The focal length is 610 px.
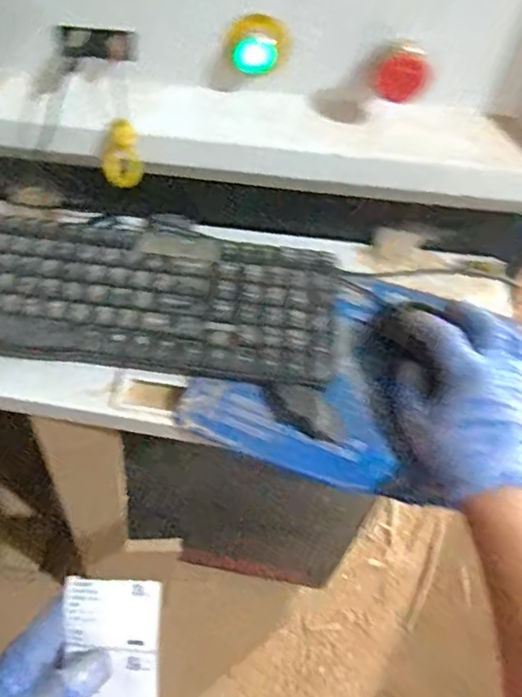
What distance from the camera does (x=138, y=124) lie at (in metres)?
0.470

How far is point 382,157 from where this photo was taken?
502 millimetres

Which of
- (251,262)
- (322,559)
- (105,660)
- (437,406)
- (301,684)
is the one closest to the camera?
(105,660)

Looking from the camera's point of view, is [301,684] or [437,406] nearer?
[437,406]

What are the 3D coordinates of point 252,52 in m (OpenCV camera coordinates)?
(-0.008, -0.213, 0.439)

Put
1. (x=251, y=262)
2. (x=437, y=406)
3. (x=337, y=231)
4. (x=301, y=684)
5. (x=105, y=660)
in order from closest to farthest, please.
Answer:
(x=105, y=660)
(x=437, y=406)
(x=251, y=262)
(x=337, y=231)
(x=301, y=684)

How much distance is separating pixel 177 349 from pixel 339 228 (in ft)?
0.709

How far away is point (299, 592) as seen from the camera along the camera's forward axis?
57.27 inches

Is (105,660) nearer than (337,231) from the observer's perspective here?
Yes

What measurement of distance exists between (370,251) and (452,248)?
0.071 m

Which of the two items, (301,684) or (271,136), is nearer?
(271,136)

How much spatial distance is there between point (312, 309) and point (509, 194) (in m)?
0.172

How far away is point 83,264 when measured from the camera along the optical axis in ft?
1.635

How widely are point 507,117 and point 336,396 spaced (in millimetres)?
234

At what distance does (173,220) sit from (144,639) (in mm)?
367

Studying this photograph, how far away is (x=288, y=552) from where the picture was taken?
3.960 feet

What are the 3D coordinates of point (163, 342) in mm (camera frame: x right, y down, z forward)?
(-79, -6, 474)

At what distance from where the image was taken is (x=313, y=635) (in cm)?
145.1

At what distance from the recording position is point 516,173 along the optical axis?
489 mm

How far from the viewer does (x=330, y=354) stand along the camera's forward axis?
0.508 meters

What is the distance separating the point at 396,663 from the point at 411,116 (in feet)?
4.495

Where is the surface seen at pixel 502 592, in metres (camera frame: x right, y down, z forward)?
(0.148, 0.154, 0.421)

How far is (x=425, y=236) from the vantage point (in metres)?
0.587
